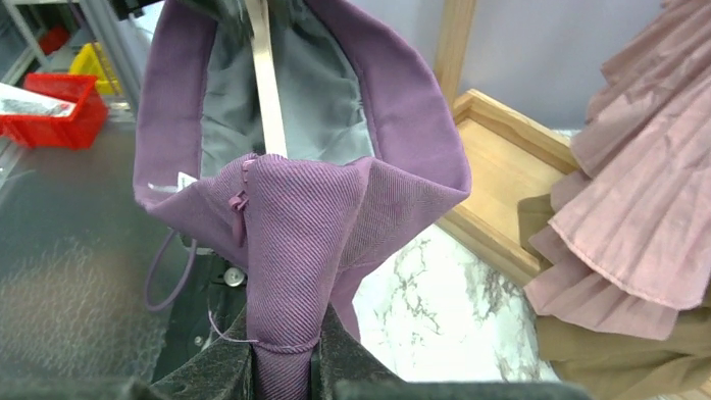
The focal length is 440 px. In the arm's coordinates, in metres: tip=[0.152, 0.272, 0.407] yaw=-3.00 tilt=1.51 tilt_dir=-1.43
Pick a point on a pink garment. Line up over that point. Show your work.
Pink garment: at (648, 205)
Where the gripper would land: (296, 300)
Offset right in the image ≈ 0.231 m
Offset up in the image ≈ 0.127 m
Image right, in the arm's axes = (cos(yaw), sin(yaw)) = (cos(-3.00), sin(-3.00)) = (-0.990, -0.141)
Image up, in the arm's axes = (-sin(yaw), cos(yaw)) = (0.141, -0.990)
Move = offset right · image right + offset up · image up = 0.231 · (-0.990, -0.141) + 0.127 · (0.141, -0.990) = (-0.211, -0.158) m
New position = tip + move = (0.152, 0.272) + (-0.211, -0.158) = (-0.059, 0.114) m
Length of the move = √((-0.211)² + (-0.158)²) = 0.264 m
Already lined up (within 0.02 m)? 0.264 ≥ 0.02, so no
